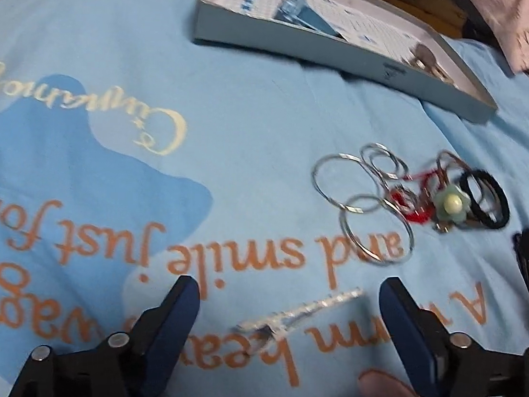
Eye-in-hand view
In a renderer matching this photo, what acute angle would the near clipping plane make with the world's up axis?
Approximately 49°
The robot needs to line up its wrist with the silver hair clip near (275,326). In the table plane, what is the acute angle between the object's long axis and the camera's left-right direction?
Approximately 20°
